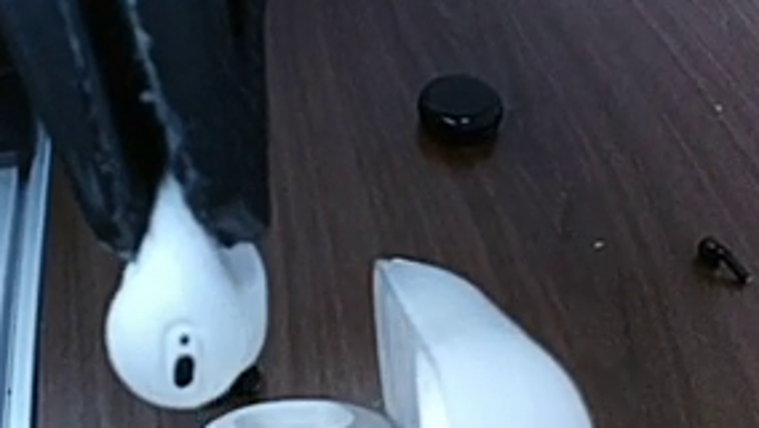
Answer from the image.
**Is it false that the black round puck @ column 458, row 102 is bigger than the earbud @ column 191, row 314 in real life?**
no

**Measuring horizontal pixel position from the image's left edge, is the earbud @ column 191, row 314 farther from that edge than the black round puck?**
no

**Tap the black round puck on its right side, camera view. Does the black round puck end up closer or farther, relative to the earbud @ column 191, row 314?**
closer

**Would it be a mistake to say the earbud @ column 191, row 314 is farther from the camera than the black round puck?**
yes

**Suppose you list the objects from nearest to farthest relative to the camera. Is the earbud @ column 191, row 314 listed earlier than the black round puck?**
yes

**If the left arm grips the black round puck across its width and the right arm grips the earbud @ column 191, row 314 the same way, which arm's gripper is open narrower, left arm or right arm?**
right arm

